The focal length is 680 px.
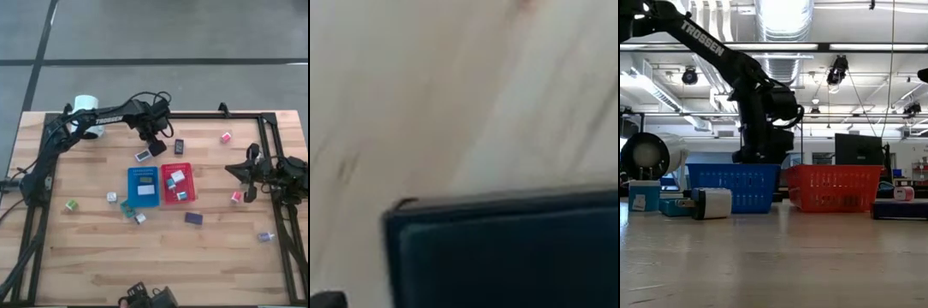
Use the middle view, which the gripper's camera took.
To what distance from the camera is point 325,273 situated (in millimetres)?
126

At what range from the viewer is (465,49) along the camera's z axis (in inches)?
4.74

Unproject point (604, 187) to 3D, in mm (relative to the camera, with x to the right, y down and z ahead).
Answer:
(24, 6, 112)

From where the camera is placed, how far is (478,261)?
109 millimetres

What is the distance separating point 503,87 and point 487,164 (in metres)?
0.014

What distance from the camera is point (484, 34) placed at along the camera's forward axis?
0.394ft

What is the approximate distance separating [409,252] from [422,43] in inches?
1.45

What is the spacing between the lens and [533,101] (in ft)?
0.395

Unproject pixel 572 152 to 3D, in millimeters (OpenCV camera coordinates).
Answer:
(20, 0, 121)

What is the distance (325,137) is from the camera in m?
0.123

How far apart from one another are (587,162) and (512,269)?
2.6 cm

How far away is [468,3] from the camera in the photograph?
0.393 ft

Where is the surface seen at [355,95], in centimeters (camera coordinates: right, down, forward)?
(-1.9, -1.0, 12.2)

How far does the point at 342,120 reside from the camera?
0.123m

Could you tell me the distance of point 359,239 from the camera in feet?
0.409
